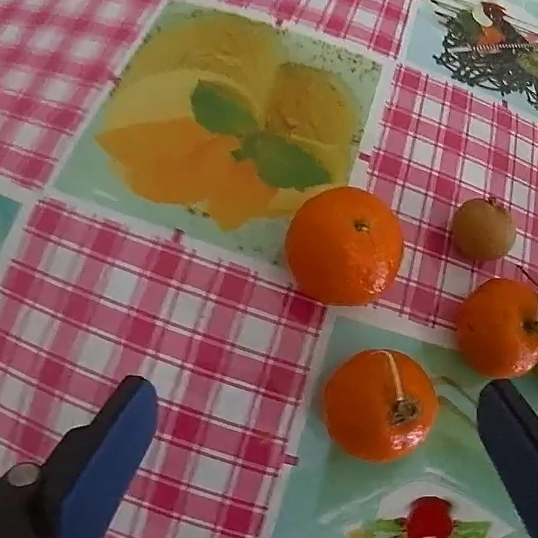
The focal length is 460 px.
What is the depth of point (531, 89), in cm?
22.8
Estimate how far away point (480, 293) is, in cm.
16.0
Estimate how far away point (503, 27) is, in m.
0.240
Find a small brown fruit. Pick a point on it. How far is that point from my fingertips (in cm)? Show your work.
Where the fingertips would meet: pixel (314, 373), depth ≈ 13.1 cm
Small brown fruit: pixel (482, 225), depth ≈ 16.9 cm
Ahead = object depth − fingertip depth = 16.9 − 13.1 = 3.8 cm
Right of the fingertips ≈ 6.5 cm
Down from the fingertips ≈ -4.6 cm
Distance = √(ahead² + right² + down²) = √(3.8² + 6.5² + (-4.6)²) = 8.8 cm
